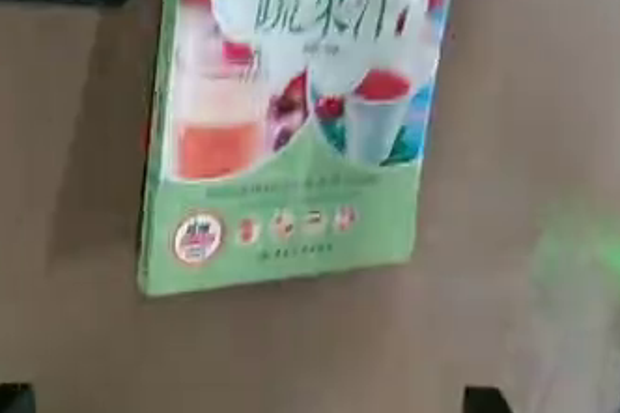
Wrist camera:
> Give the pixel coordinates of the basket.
no basket visible
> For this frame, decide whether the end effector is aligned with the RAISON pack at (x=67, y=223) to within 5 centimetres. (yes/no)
not in view
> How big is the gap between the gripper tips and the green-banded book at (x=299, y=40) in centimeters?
23.6 centimetres
